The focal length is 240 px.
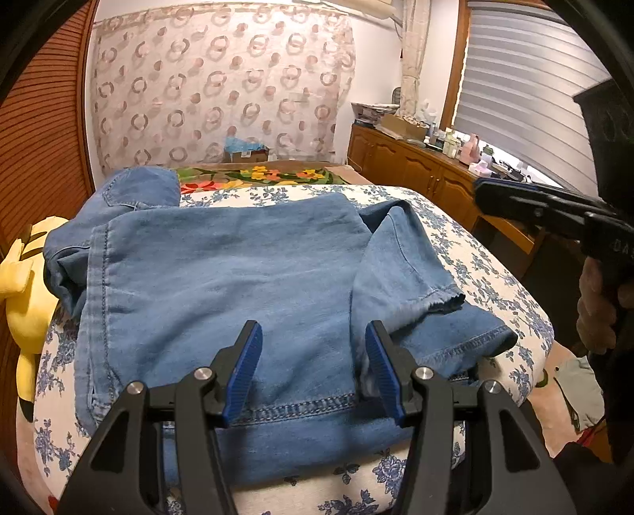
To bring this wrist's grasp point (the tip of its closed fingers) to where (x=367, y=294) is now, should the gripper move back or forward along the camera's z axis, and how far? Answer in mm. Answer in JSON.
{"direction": "forward", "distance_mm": 67}

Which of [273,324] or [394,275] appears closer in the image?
[273,324]

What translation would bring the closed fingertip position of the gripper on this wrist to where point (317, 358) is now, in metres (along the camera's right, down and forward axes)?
(0.002, 0.030, 0.027)

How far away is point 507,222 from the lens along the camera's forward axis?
3.222ft

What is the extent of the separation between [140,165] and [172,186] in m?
1.867

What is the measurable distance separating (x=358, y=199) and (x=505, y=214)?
357 mm

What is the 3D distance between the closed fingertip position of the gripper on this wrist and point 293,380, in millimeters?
43

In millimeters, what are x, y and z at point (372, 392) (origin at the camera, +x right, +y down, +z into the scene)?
(36, 81, 135)

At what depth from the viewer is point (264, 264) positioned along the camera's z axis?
0.232 meters

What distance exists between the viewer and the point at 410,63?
1.495 metres

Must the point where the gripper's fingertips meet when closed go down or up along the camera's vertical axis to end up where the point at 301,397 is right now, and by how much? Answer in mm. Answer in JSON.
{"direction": "down", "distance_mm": 48}

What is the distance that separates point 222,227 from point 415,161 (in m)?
1.657

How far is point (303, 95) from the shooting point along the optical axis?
1.732 metres

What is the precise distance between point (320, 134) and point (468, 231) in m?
1.528

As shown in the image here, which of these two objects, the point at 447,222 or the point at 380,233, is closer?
the point at 380,233

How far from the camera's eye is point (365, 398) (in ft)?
0.446

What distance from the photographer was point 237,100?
5.189ft

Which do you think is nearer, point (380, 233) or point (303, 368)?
point (303, 368)

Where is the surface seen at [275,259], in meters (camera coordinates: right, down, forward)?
(-0.039, -0.004, 0.241)

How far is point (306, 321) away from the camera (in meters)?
0.189

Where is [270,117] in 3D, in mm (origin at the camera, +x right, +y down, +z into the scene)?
(-376, -1243, 1782)

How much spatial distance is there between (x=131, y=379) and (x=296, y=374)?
111mm

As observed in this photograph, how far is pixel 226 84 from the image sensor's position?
145.7cm

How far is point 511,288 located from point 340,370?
344mm

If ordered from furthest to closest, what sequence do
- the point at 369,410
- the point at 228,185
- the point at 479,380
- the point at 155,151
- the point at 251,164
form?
the point at 155,151
the point at 251,164
the point at 228,185
the point at 479,380
the point at 369,410

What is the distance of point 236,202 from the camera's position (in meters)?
0.382

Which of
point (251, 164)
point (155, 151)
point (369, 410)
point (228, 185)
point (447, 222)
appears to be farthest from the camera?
point (155, 151)
